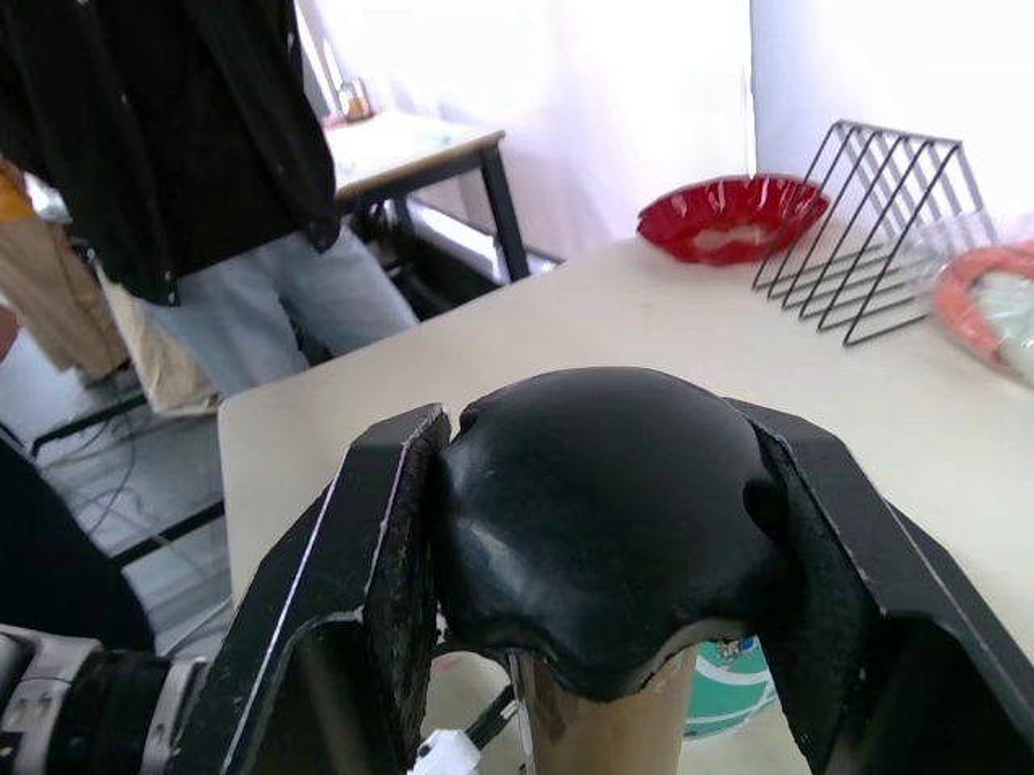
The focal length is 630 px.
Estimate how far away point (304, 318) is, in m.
1.194
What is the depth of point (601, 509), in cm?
6.6
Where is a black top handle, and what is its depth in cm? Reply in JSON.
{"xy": [606, 517], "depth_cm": 6.5}
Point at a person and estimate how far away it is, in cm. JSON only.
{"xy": [178, 160], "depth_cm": 93.4}
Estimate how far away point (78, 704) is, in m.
0.300
